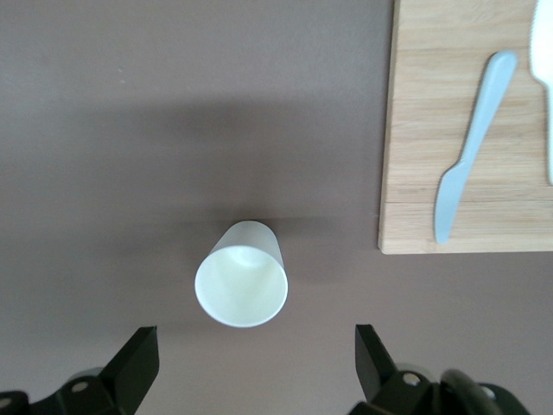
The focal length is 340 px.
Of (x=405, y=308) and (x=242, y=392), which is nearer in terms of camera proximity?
(x=405, y=308)

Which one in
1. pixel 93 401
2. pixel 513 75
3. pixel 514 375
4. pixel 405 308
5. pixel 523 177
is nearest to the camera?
pixel 93 401

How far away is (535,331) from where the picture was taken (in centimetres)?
37.6

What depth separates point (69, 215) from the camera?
0.336 m

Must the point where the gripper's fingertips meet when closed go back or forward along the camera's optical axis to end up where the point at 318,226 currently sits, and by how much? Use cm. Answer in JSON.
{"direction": "forward", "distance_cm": 17.4}

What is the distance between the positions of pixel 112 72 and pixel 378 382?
311 millimetres

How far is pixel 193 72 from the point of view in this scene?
29.2 centimetres

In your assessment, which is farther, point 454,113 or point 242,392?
point 242,392

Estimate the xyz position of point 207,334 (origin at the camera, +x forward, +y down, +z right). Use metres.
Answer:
(0.382, 0.144, -0.081)

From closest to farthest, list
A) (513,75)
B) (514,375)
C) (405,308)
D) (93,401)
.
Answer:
(93,401), (513,75), (405,308), (514,375)

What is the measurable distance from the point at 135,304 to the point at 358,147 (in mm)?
292

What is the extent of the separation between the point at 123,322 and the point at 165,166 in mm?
192

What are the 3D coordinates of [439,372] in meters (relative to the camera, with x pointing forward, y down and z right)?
(0.396, 0.195, 0.193)

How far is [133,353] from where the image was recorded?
0.124 m

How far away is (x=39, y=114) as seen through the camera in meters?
0.305

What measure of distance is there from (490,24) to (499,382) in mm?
395

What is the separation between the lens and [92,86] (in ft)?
0.971

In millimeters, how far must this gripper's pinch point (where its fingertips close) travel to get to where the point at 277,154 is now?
187

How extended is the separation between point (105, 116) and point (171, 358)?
0.914 ft

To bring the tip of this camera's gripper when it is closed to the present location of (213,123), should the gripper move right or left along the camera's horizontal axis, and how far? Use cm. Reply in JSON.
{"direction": "left", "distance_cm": 4.8}

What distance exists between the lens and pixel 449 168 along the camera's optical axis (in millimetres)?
303

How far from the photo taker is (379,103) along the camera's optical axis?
29.8 cm

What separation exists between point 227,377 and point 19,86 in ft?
1.222

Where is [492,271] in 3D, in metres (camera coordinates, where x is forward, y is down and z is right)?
(0.352, 0.067, 0.227)

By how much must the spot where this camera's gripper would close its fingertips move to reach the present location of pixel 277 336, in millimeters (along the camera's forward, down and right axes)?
(219, 87, 10)

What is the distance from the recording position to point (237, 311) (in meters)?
0.292

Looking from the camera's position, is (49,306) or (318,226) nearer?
(318,226)
